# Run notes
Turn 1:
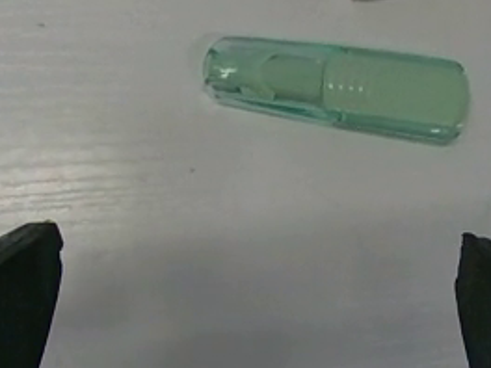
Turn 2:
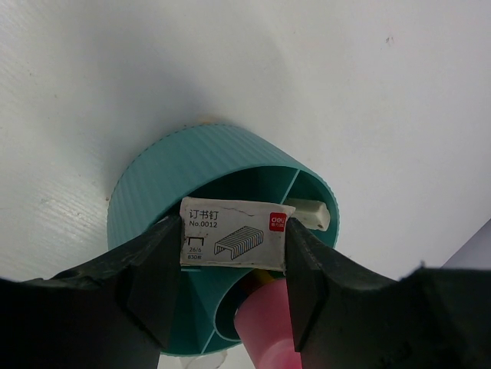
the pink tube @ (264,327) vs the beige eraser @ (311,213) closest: The pink tube
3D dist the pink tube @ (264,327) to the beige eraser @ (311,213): 84 mm
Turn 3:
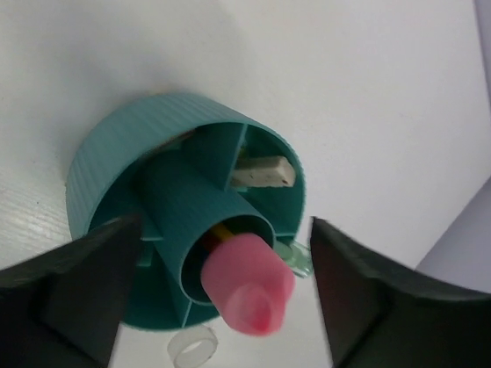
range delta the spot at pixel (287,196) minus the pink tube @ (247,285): 94 mm
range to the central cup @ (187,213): 188 mm
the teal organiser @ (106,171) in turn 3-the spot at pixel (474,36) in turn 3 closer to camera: The teal organiser @ (106,171) in turn 3
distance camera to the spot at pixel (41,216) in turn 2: 207 mm
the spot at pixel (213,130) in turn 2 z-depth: 206 mm
